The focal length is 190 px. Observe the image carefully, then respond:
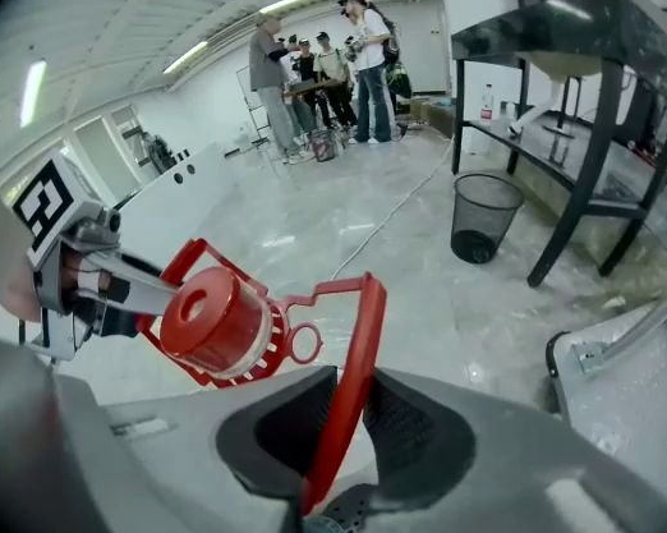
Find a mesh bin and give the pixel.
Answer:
(488, 216)

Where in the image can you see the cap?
[211, 316]

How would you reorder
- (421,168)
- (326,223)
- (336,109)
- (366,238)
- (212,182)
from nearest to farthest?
1. (366,238)
2. (326,223)
3. (421,168)
4. (212,182)
5. (336,109)

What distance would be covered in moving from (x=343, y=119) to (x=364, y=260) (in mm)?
2973

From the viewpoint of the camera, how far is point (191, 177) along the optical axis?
150.5cm

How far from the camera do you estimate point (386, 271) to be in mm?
712

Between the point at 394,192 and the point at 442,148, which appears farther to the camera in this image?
the point at 442,148

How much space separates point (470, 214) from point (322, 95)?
3.219m

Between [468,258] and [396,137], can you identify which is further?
[396,137]

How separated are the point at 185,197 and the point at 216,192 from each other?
1.385 feet

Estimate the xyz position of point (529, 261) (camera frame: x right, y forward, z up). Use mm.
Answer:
(766, 540, 25)

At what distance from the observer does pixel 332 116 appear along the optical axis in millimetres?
2787

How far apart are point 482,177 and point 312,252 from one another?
2.524 feet

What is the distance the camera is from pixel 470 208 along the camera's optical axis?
492mm

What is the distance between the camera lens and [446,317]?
1.735ft

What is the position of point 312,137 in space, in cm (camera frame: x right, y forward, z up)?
(-22.6, 169.8, 126.0)

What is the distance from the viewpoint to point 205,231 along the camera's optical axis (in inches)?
57.78

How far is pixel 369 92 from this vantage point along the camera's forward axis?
4.869 ft

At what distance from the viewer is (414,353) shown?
0.492 metres
